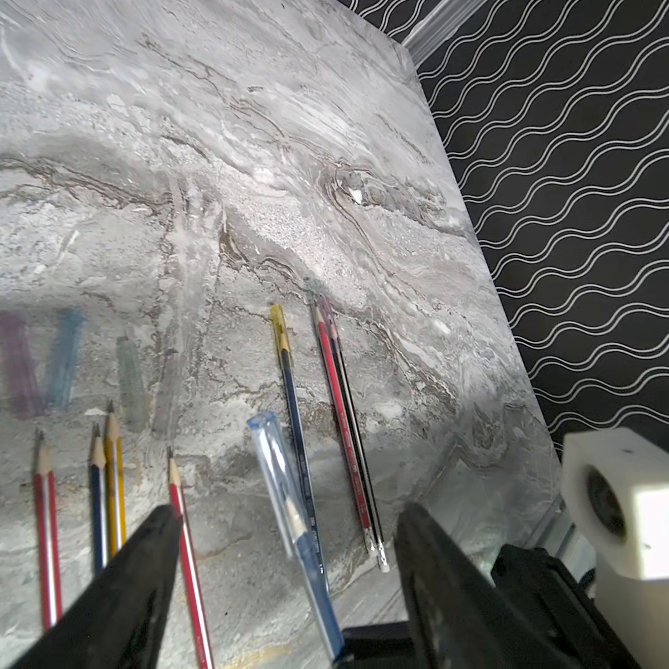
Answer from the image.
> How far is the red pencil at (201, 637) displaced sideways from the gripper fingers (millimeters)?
46 millimetres to the left
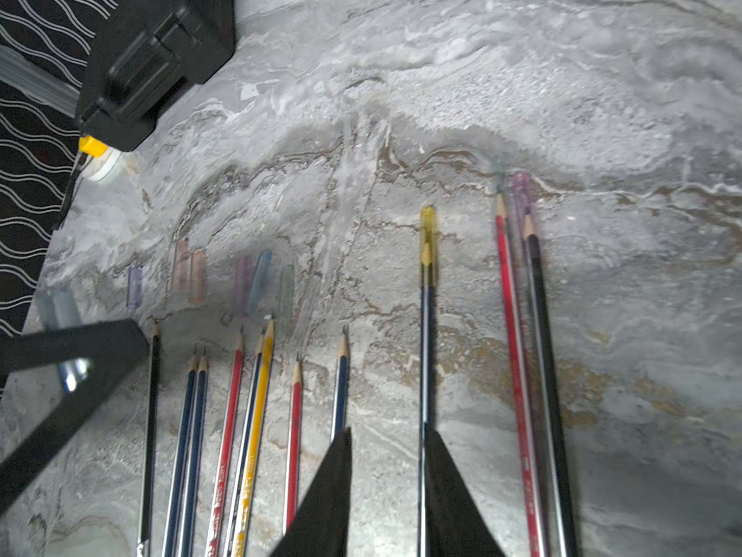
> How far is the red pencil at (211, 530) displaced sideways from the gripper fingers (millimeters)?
120 millimetres to the left
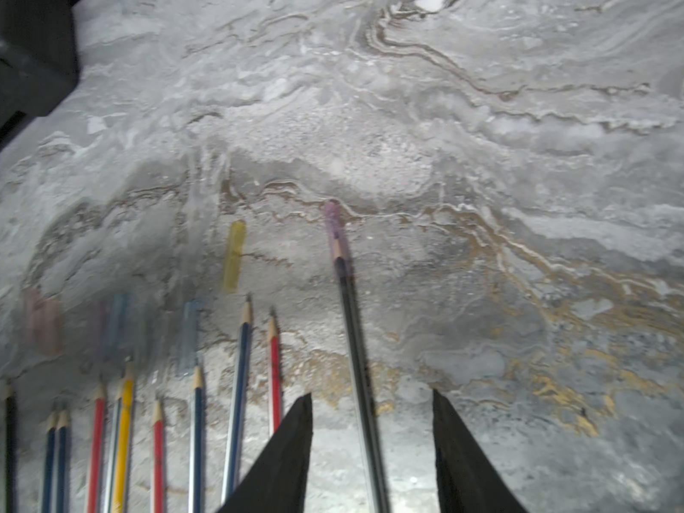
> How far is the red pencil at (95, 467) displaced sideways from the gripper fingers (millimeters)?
202 millimetres to the left
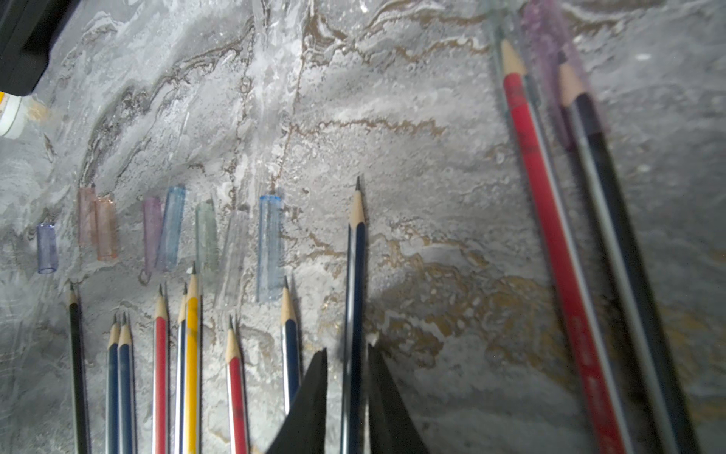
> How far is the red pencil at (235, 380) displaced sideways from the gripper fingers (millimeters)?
57 millimetres to the left
